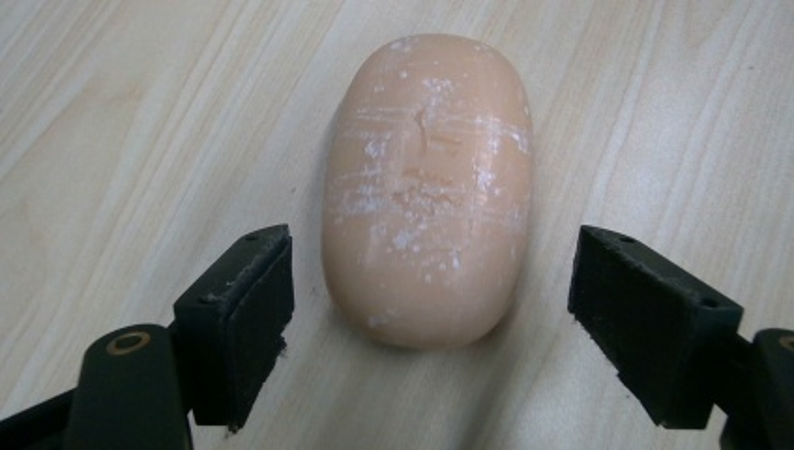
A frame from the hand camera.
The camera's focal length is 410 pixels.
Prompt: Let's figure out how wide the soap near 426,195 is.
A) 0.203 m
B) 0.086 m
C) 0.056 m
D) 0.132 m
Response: C

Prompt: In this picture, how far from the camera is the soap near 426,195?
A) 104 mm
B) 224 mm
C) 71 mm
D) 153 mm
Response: A

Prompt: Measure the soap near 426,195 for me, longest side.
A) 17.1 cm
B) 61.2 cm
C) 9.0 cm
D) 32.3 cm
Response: C

